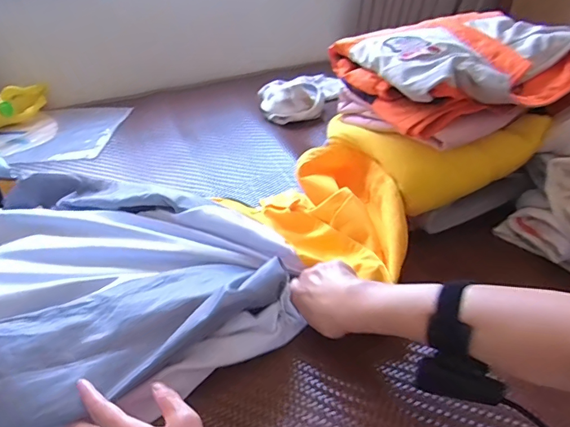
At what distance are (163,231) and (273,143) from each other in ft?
1.414

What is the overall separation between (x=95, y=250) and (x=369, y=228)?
0.368 metres

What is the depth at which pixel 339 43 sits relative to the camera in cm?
72.5

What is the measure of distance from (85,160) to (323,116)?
1.842 ft

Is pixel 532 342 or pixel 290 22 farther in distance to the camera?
pixel 290 22

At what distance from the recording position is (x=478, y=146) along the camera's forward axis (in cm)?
61.3

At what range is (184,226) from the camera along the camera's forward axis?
0.604 metres

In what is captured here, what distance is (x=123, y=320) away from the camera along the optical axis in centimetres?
45.0

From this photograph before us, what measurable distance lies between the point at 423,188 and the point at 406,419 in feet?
1.039

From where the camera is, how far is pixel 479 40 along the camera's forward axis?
2.108ft

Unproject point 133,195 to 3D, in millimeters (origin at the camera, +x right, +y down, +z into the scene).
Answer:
(-226, -25, 649)

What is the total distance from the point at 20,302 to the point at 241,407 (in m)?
0.271

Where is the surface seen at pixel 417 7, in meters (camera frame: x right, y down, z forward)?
(0.422, -0.660, 1.508)

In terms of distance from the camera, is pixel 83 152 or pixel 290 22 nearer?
pixel 83 152

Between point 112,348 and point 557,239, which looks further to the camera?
point 557,239

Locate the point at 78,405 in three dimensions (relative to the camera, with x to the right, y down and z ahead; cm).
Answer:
(-18.6, 17.3, 37.6)

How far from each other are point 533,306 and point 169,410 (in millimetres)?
303

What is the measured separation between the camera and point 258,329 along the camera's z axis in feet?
1.546

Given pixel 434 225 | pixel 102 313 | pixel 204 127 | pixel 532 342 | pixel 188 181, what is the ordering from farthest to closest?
1. pixel 204 127
2. pixel 188 181
3. pixel 434 225
4. pixel 102 313
5. pixel 532 342

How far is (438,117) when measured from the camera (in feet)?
1.870

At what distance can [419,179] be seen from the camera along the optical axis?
62.1 cm

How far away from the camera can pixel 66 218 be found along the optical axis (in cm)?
63.6

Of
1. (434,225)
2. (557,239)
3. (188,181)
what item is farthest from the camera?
(188,181)
